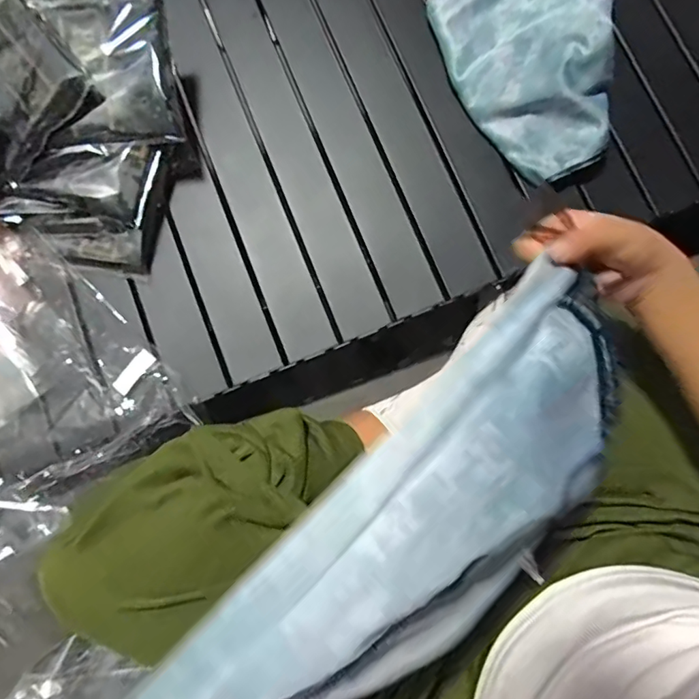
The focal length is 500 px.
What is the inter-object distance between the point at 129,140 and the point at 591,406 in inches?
18.04

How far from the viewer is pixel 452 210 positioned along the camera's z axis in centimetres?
51.6

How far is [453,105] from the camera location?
525mm

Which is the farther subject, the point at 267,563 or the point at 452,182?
the point at 452,182

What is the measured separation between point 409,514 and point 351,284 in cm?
31.2

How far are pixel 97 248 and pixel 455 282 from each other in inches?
14.23

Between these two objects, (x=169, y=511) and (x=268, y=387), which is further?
(x=268, y=387)

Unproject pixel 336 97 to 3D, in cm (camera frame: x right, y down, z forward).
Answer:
(-1.4, -27.5, 53.7)

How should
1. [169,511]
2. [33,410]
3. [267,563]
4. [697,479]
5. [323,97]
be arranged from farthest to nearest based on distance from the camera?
[323,97], [33,410], [697,479], [169,511], [267,563]

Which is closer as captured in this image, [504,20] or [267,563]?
[267,563]

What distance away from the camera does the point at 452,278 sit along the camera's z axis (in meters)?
0.504

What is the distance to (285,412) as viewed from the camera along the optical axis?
44.8 cm

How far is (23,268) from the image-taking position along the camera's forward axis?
48.6 cm

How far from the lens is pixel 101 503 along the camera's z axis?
357 mm

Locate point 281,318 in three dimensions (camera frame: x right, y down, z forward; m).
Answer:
(-0.069, -0.031, 0.501)

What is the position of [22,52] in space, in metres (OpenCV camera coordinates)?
(-0.295, -0.268, 0.445)

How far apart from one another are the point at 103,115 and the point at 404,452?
427mm

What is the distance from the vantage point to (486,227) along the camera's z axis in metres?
0.511

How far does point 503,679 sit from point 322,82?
0.570 m

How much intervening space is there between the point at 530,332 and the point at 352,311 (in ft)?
0.765

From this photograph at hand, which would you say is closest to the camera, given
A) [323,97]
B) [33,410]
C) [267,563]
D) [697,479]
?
[267,563]

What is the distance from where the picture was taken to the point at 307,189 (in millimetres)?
521

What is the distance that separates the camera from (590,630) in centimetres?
34.3
